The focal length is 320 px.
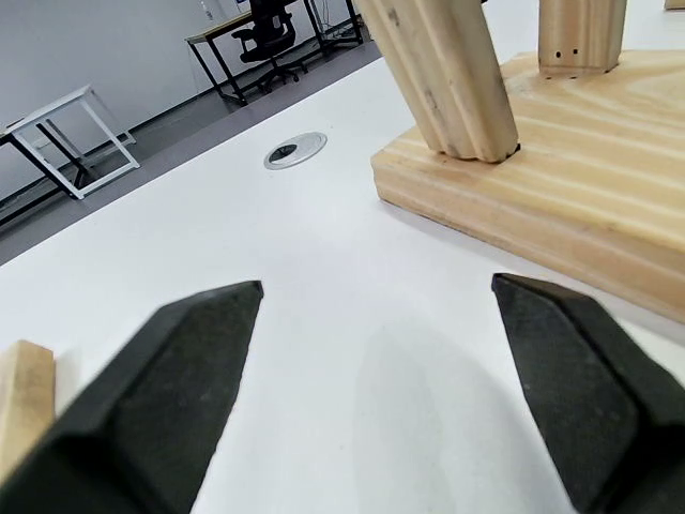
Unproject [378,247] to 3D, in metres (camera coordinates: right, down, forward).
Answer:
(0.016, -0.015, 0.186)

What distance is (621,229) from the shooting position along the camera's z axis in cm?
10.6

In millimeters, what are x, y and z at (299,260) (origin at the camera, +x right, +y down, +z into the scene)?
(-32, -8, 200)

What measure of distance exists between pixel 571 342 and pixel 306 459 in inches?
3.83

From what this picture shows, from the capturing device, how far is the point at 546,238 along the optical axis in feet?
0.42

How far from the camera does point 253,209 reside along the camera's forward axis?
0.26 m

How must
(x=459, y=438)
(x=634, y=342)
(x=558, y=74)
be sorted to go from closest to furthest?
(x=634, y=342) < (x=459, y=438) < (x=558, y=74)

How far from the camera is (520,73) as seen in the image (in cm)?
20.7

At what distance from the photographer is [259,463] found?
122mm

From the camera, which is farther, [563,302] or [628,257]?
[628,257]

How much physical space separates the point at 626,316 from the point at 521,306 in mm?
67

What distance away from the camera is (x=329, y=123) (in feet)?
1.11

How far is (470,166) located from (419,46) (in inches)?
2.23

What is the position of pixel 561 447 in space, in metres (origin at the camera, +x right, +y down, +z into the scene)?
(0.043, 0.035, 0.066)

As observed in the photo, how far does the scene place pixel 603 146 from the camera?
13.5 cm

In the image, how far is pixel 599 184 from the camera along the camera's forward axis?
4.74 inches

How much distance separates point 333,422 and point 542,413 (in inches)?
2.98

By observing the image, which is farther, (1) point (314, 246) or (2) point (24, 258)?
(2) point (24, 258)

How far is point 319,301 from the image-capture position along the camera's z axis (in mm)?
171

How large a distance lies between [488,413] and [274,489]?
0.258 feet

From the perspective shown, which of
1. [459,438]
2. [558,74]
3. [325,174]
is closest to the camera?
[459,438]

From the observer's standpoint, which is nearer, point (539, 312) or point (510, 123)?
point (539, 312)

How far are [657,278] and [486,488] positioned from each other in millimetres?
87
